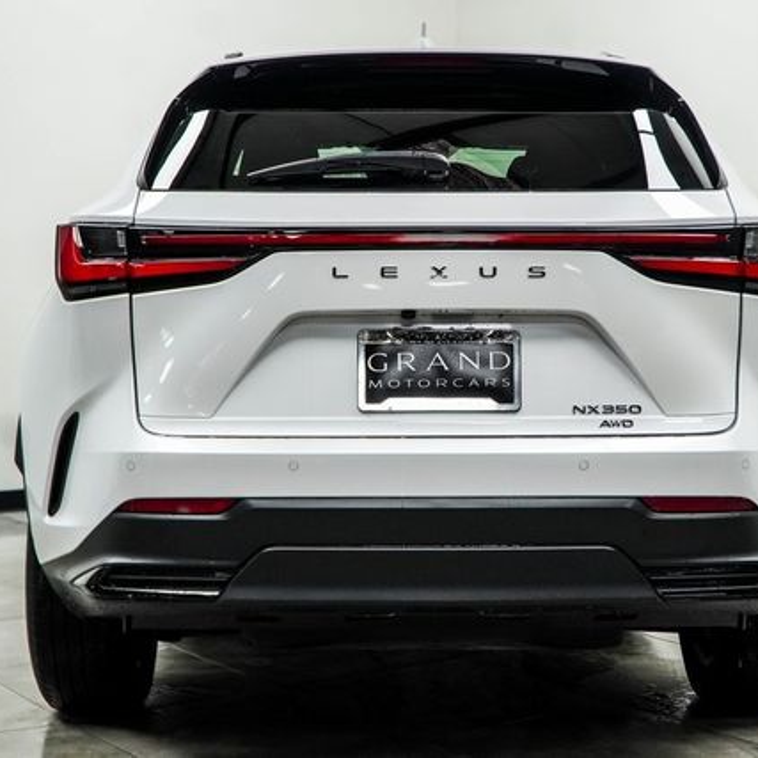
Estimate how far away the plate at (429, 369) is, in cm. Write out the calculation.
Edges: (357, 369), (521, 368)
True size ≈ 31.3 cm
Size in pixels = √((521 − 357)² + (369 − 368)²) = 164 px
Focal length ≈ 1420 px
Depth = focal length × true size ÷ size in pixels = 1420 × 31.3 ÷ 164 = 271.0 cm
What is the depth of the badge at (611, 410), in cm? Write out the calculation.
Edges: (571, 409), (642, 409)
True size ≈ 13.5 cm
Size in pixels = 642 − 571 = 71 px
Depth = focal length × true size ÷ size in pixels = 1420 × 13.5 ÷ 71 = 270.0 cm
